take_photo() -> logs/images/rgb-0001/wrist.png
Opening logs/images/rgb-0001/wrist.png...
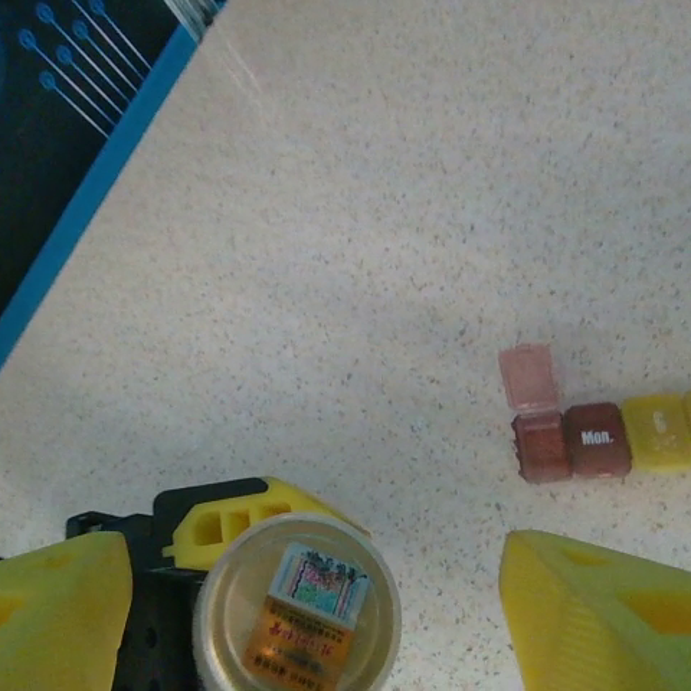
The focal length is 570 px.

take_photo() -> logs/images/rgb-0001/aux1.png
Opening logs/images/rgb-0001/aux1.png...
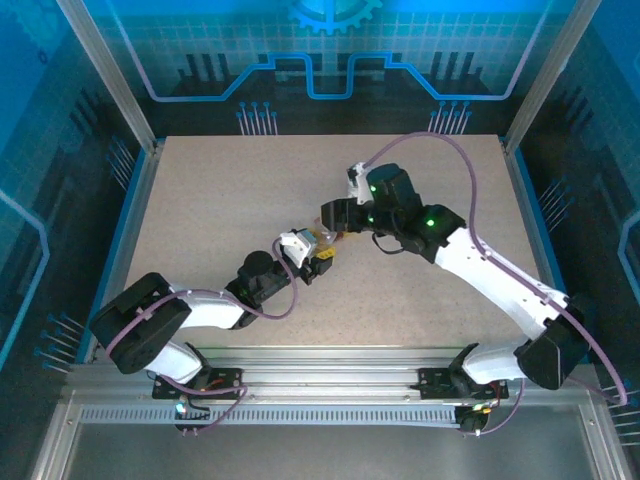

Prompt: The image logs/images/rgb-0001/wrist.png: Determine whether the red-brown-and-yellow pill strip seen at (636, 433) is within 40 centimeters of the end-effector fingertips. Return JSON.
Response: {"answer": true}

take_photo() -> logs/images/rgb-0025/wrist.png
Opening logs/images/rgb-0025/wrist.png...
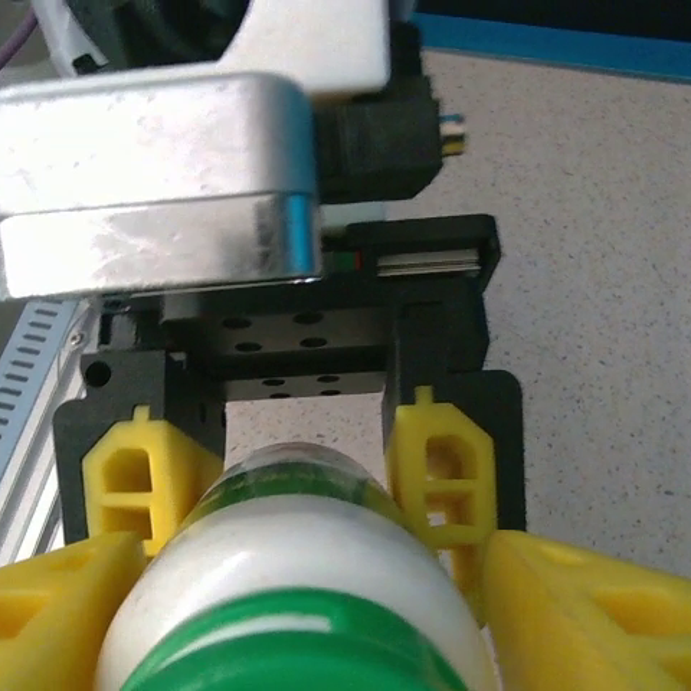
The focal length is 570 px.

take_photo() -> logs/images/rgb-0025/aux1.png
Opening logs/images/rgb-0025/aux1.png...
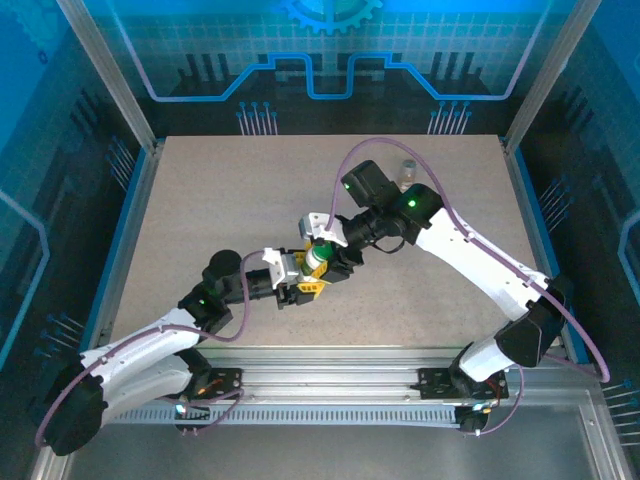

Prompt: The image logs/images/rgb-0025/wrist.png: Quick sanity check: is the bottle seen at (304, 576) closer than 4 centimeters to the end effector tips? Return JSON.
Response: {"answer": true}

